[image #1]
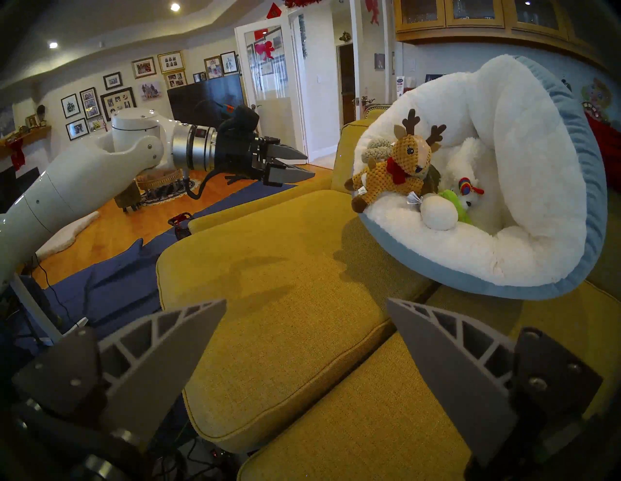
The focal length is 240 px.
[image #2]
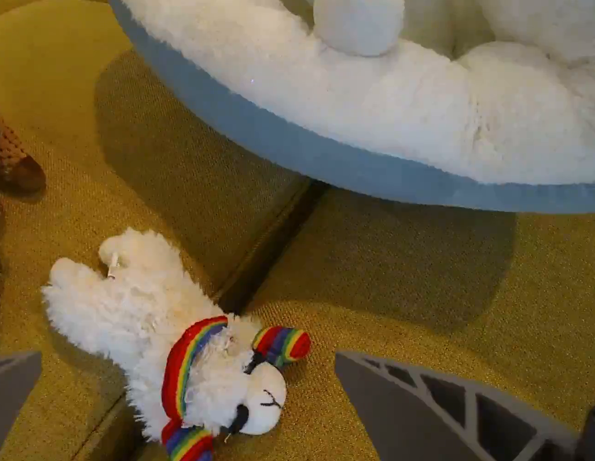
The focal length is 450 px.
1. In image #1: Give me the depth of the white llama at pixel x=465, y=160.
about 43 cm
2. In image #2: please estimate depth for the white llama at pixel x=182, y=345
about 21 cm
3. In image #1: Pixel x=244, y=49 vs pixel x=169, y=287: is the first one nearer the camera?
no
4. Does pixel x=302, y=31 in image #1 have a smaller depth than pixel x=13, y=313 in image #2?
no
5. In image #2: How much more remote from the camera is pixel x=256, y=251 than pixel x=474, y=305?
about 5 cm
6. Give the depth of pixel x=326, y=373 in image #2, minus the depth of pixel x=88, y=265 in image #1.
-164 cm
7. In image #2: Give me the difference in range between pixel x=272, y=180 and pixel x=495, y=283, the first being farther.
about 7 cm
